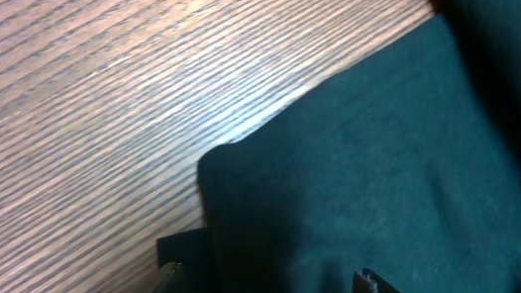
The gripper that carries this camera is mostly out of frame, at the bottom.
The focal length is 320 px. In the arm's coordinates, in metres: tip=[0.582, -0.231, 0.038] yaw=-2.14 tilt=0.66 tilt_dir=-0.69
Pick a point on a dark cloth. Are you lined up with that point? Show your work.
Dark cloth: at (410, 177)
Where the gripper would land, going straight down: (261, 268)
Gap right in the picture ≈ 0.067 m
Gap up in the picture ≈ 0.038 m
Picture right, in the arm's axes = (cos(yaw), sin(yaw)) = (cos(-2.14), sin(-2.14)) = (-0.539, -0.842)
Picture up, in the arm's axes = (-sin(yaw), cos(yaw)) = (0.842, -0.539)
Move = gap right × picture right + gap up × picture up = 0.067 × (-0.539, -0.842) + 0.038 × (0.842, -0.539) = (-0.004, -0.077) m
Target = tip + move = (0.582, -0.231) + (-0.004, -0.077) = (0.578, -0.308) m
Distance to move = √((-0.004)² + (-0.077)²) = 0.077 m
Lined up (within 0.02 m)? 0.077 ≥ 0.02, so no
